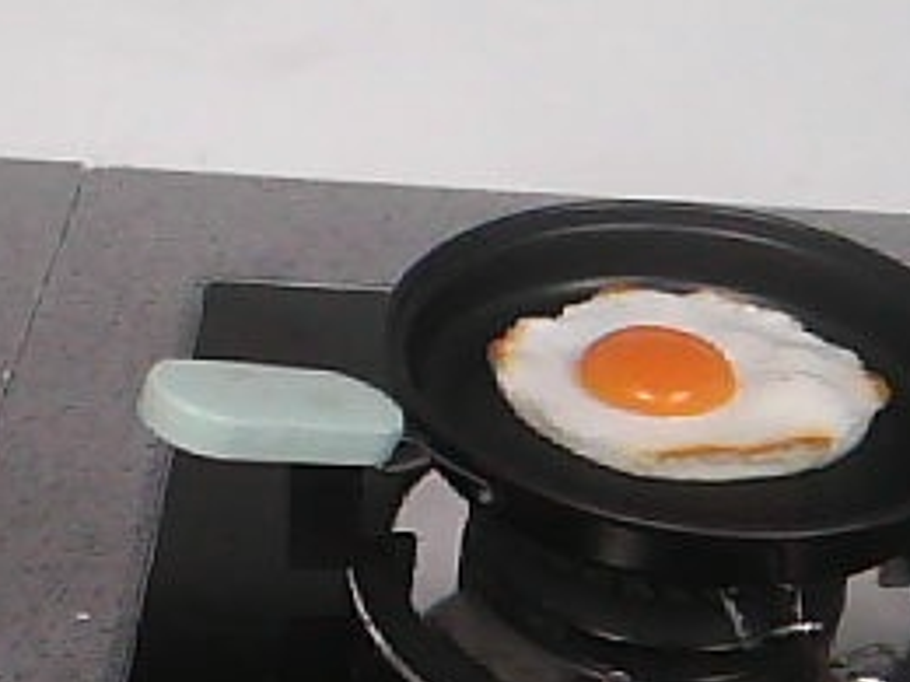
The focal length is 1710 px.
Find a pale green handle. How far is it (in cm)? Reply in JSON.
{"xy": [215, 407], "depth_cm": 36.7}
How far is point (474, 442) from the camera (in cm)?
41.6
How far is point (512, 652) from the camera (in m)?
0.462
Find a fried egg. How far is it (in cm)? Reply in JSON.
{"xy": [680, 386], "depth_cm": 45.6}
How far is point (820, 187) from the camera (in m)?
0.727
